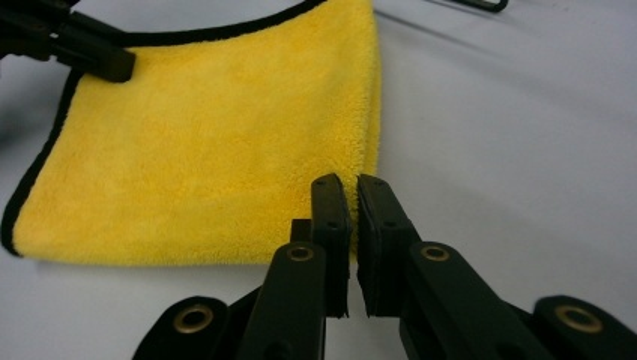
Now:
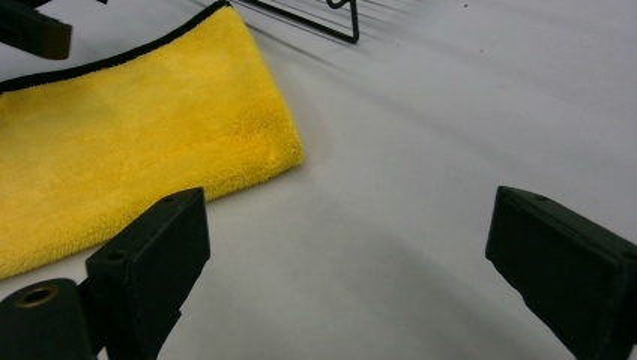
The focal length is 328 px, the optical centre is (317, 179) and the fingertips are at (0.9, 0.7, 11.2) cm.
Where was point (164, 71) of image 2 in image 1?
[262, 63]
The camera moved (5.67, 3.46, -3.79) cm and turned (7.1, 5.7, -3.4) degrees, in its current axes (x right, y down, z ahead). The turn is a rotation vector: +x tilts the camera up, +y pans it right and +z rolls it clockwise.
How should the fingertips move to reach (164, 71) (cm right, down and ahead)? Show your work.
In image 1: (262, 63)
Lens distortion: small
Corrected for the turn = (262, 63) rotated by (-7.1, -5.7, 3.4) degrees = (236, 101)
Disparity in x = 236 - 164 = 72 px
Pixels from centre = 236 - 317 = -81 px
Depth = (focal length * move right - pixels from centre * move ahead) / disparity = (328 * 5.67 - (-81) * (-3.79)) / 72 = (1859.76 - 306.99) / 72 = 1552.77 / 72 = 21.6 cm
Right of the camera = (x - centre x) * depth / focal length = (164 - 317) * 21.6 / 328 = -10.1 cm
Down from the camera = (y - centre y) * depth / focal length = (71 - 179) * 21.6 / 328 = -7.1 cm
Offset = (right, down, depth) - fingertips = (-10.1, -7.1, 21.6) - (0.9, 0.7, 11.2) = (-11.0, -7.8, 10.4) cm
If I closed now, would that point be between the fingertips? no
